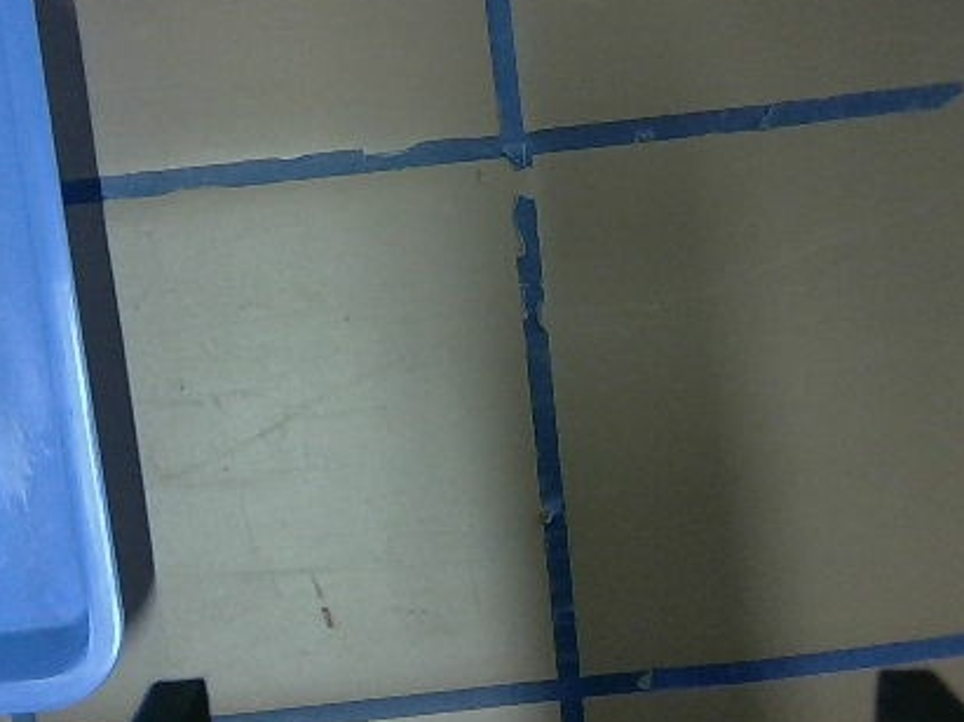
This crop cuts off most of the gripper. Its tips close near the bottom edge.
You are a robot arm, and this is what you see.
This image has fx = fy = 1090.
Distance from the end of the fingers to the blue tray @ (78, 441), please.
12.3 in.

